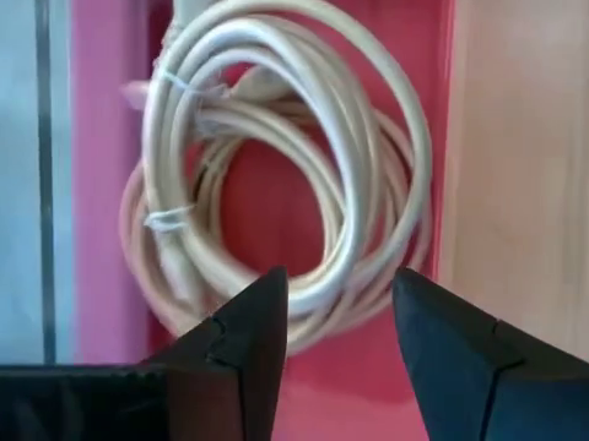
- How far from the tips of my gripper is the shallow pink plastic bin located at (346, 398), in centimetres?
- 13.6 cm
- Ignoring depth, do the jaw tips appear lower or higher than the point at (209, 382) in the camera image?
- higher
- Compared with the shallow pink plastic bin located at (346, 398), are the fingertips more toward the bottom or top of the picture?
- top
